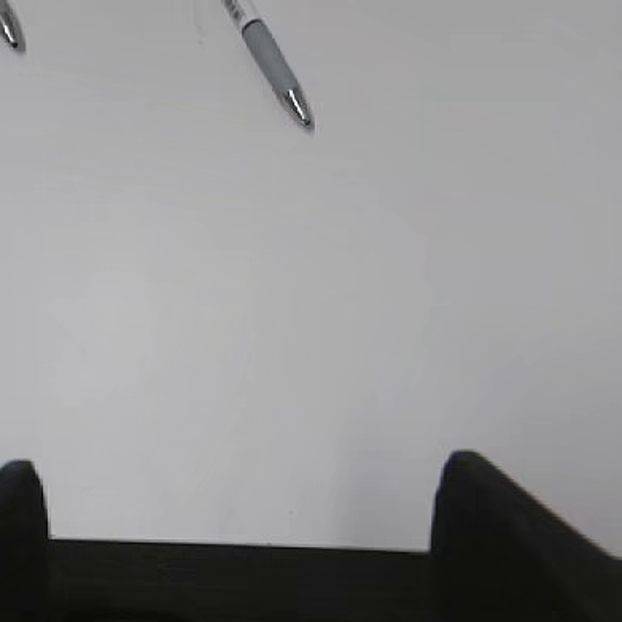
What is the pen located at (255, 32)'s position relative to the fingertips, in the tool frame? 1.2 centimeters right; 5.8 centimeters up; 27.9 centimeters forward.
